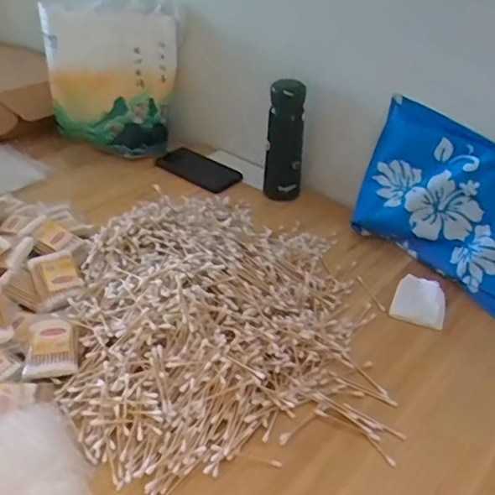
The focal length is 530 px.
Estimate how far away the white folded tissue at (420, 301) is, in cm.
66.3
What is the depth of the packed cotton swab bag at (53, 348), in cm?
57.7
